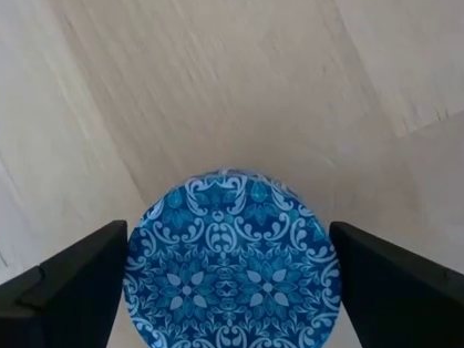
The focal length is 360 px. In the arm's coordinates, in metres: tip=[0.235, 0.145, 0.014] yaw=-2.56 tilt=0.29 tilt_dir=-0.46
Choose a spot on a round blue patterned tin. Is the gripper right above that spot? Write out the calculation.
Round blue patterned tin: at (228, 272)
Spot straight below the gripper: (233, 236)
Offset right in the image ≈ 0.000 m
Offset up in the image ≈ -0.006 m
Image right, in the arm's axes = (cos(yaw), sin(yaw)) = (cos(-2.56), sin(-2.56)) = (-0.836, -0.549)
Image up, in the arm's axes = (-sin(yaw), cos(yaw)) = (0.549, -0.836)
Move = offset right · image right + offset up · image up = 0.000 · (-0.836, -0.549) + (-0.006) · (0.549, -0.836) = (-0.003, 0.005) m
Goal = tip + move = (0.235, 0.145) + (-0.003, 0.005) = (0.232, 0.150) m
Length of the move = √((-0.003)² + 0.005²) = 0.006 m
Lined up (within 0.02 m)? 0.006 < 0.02, so yes
